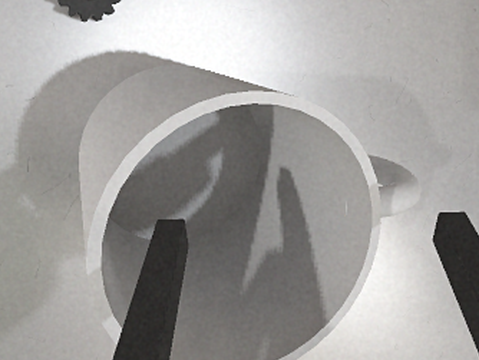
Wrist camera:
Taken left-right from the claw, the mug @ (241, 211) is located 2.2 centimeters left.
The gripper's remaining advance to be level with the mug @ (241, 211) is 7.4 centimeters.
